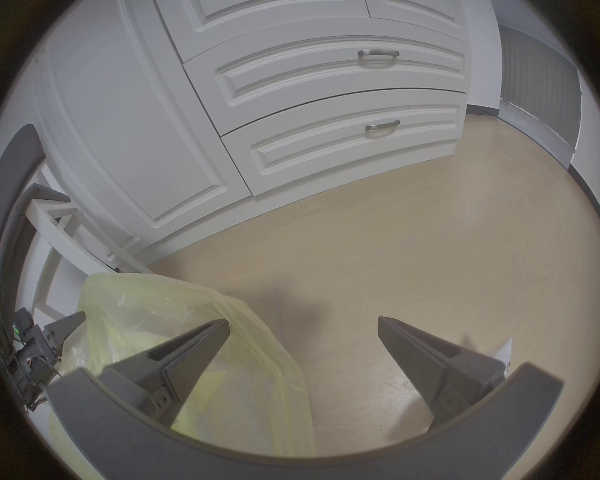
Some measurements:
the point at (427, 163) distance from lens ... 0.462 metres
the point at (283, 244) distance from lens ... 0.416 metres
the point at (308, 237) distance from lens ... 0.407 metres
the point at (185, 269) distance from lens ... 0.466 metres
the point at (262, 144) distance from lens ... 0.341 metres
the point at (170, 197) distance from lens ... 0.372 metres
